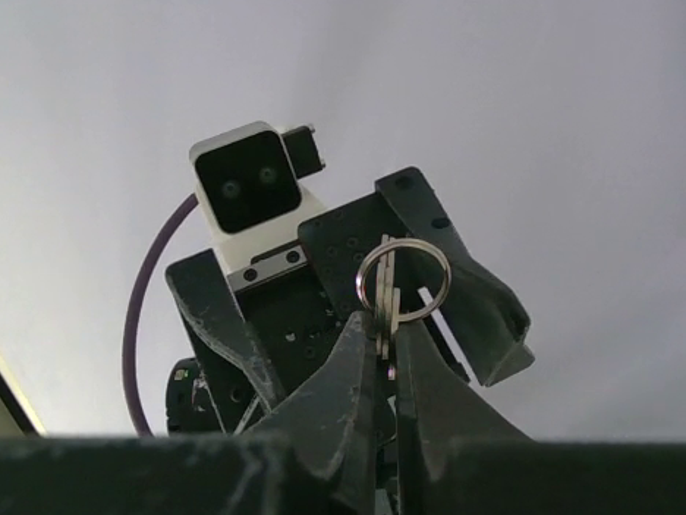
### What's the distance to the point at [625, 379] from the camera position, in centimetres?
74.6 cm

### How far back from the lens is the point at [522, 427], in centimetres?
78.8 cm

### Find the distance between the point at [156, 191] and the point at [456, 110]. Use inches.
13.7 in

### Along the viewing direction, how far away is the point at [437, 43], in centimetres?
62.7 cm

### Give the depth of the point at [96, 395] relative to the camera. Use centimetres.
85.2 cm

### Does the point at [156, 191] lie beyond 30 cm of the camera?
Yep

